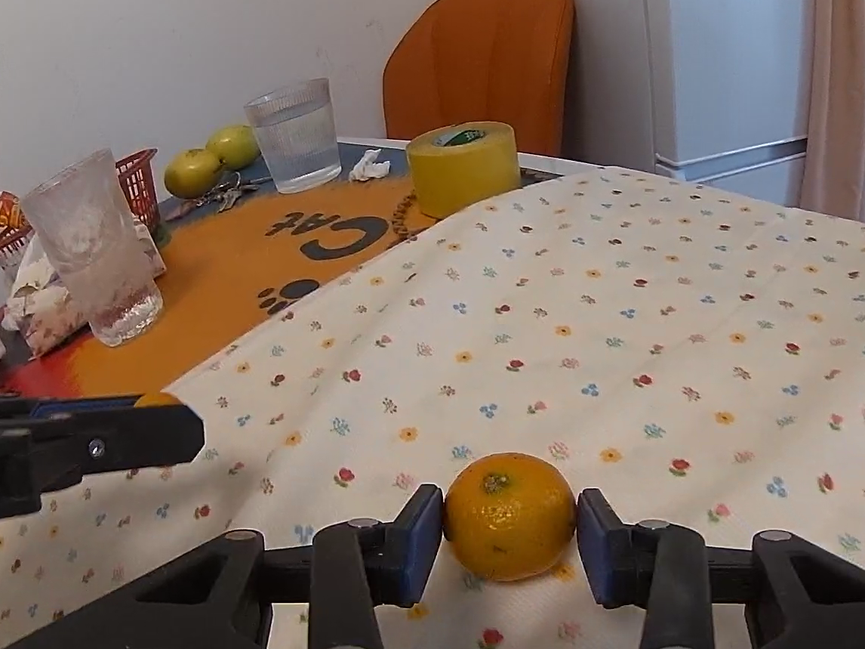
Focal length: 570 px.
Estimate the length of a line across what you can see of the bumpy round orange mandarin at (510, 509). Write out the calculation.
True size ≈ 3.4 cm
Opposite edges: (510, 452), (510, 582)
Apparent size = 582 - 452 = 130 px
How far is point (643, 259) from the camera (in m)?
0.306
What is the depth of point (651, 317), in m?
0.263
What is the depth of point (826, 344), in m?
0.229
